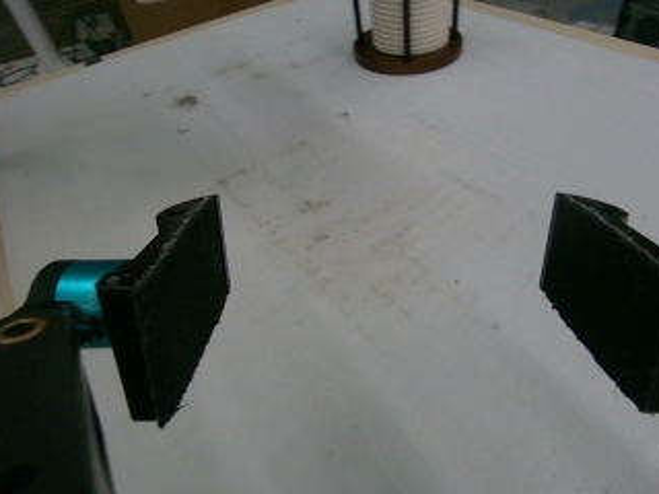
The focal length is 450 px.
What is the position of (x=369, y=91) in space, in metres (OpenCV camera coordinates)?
(0.036, -0.137, 0.392)

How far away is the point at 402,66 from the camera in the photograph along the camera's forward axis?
40.3 cm

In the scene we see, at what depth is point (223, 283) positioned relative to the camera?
11.5 centimetres

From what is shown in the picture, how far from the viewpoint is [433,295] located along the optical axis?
8.94 inches

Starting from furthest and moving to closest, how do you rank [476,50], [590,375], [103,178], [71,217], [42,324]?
1. [476,50]
2. [103,178]
3. [71,217]
4. [590,375]
5. [42,324]

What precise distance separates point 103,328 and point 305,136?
291 mm

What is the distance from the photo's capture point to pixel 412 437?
0.179m

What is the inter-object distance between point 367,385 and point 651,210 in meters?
0.194

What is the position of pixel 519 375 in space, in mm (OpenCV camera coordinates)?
(83, 56, 191)

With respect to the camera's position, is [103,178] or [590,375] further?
[103,178]

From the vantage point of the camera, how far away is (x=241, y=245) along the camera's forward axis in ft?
0.894

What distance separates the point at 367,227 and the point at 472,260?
65 millimetres

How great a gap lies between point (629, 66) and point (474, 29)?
159 millimetres

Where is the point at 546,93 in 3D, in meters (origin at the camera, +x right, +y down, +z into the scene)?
(0.177, -0.125, 0.354)

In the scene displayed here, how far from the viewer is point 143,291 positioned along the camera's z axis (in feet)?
0.240

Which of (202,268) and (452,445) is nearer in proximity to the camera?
(202,268)

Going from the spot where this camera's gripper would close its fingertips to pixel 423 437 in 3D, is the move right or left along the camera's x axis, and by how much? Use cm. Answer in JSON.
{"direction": "right", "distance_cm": 2.4}

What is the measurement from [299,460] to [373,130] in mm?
246

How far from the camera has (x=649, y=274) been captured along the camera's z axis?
7.4cm

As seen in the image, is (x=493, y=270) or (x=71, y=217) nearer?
(x=493, y=270)

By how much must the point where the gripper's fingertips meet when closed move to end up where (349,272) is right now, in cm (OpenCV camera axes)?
(-0.3, 0.8, 13.4)

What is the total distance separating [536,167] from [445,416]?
18.5 centimetres

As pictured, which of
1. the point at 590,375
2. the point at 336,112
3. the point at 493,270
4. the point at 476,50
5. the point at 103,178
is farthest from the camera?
the point at 476,50

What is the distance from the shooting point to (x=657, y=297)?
7.2 cm

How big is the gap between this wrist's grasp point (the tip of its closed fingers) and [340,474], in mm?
103

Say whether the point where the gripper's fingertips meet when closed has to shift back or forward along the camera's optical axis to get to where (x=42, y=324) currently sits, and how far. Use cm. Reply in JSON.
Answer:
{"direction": "back", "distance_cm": 4.3}

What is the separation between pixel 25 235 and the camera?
0.308 meters
